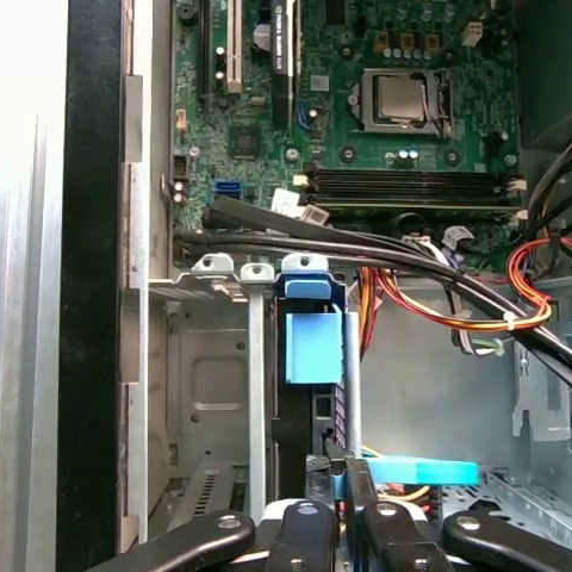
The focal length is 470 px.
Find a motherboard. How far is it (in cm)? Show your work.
Pixel: (372, 107)
Endpoints: (173, 121), (517, 121)
Apparent span = 517 − 173 = 344 px
Actual span ≈ 24.5 cm
Distance from the camera = focal length × actual span / apparent span = 470 × 24.5 / 344 = 33.5 cm
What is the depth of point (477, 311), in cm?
29.2
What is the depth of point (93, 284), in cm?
15.3
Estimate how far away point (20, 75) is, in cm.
33.1
